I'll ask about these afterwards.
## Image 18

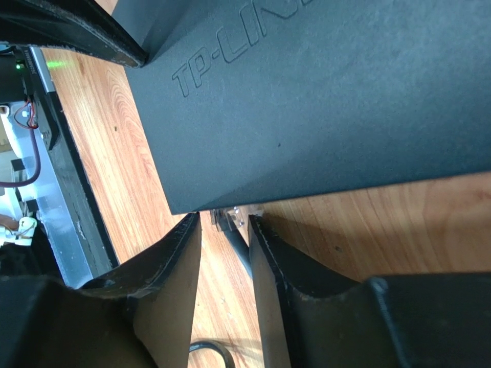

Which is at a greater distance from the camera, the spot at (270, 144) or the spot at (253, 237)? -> Of the spot at (270, 144) and the spot at (253, 237), the one sitting further away is the spot at (253, 237).
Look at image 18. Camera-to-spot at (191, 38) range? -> Along the camera's viewing axis, the spot at (191, 38) is 112 millimeters out.
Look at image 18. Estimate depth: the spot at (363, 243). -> Looking through the camera, the spot at (363, 243) is about 112 millimeters away.
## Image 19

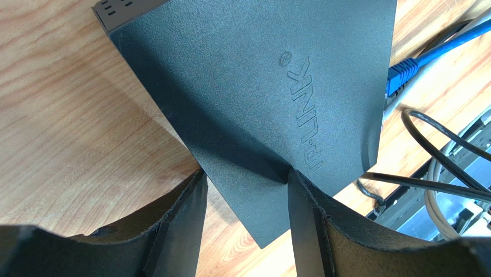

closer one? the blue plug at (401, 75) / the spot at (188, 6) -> Of the blue plug at (401, 75) and the spot at (188, 6), the lower depth value goes to the spot at (188, 6).
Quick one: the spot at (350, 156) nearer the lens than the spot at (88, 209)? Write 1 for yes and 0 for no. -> 0
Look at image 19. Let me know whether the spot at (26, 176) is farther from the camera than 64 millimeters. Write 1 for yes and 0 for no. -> 1
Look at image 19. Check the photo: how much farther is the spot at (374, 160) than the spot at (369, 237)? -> Along the depth axis, the spot at (374, 160) lies beyond the spot at (369, 237) by 129 millimeters.
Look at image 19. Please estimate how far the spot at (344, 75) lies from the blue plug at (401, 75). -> The blue plug at (401, 75) lies at a distance from the spot at (344, 75) of about 82 millimeters.
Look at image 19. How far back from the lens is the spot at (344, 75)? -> The spot at (344, 75) has a depth from the camera of 122 millimeters.
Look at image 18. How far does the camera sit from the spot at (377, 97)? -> The distance between the lens and the spot at (377, 97) is 74 millimeters.
